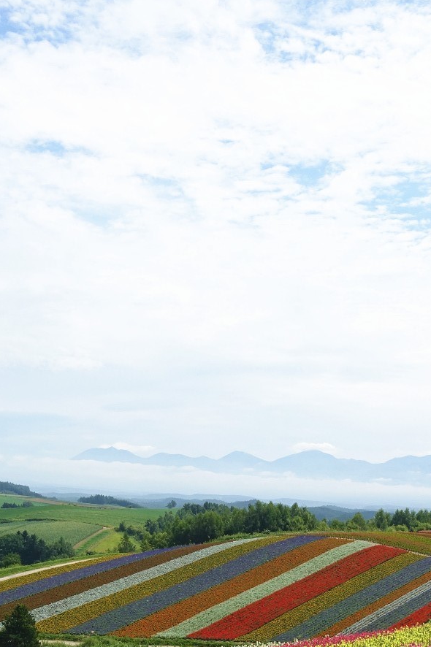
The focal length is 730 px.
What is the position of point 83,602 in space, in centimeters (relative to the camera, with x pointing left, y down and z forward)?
(911, 1954, 4706)

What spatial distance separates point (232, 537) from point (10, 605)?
27.2 meters

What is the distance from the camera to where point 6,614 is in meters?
45.4

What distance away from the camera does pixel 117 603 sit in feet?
153

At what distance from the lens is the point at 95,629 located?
41660mm

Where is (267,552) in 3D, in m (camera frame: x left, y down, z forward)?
(-4.36, 19.69, 57.97)

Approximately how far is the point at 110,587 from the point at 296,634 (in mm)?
16666

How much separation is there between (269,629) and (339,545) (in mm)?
20896

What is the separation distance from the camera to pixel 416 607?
4368cm

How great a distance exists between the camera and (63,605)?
153 feet

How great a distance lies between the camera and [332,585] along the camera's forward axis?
4863 cm

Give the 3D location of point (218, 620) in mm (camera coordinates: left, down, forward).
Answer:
(-165, 18700, 42045)

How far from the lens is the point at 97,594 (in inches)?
1930

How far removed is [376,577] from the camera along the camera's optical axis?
50378 mm

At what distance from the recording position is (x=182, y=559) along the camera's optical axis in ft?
190
